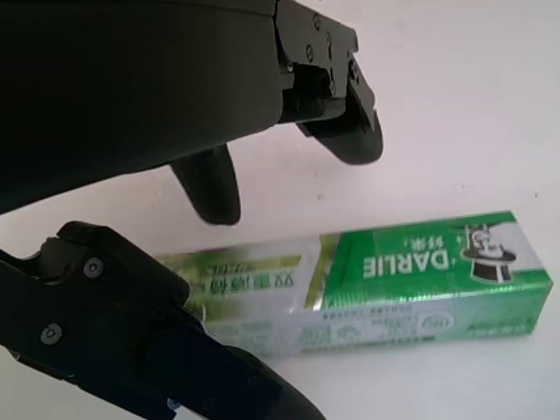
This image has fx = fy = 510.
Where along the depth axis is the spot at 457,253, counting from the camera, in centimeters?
16.7 centimeters
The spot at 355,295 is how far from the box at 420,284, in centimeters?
2.0 centimeters
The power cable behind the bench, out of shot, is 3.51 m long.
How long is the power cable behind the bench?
3.51 m
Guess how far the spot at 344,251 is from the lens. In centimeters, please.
17.3 centimeters
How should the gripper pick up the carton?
Grip it gently across its narrow sides near the middle so the cardboard doesn't get crushed.
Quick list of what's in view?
Black robot gripper fingers and a green and white Darlie box on a white surface.
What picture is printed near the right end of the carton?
A top hat with a figure
